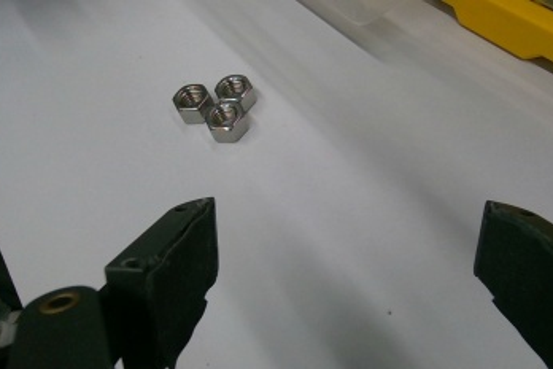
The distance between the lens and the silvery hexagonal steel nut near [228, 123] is 8in.
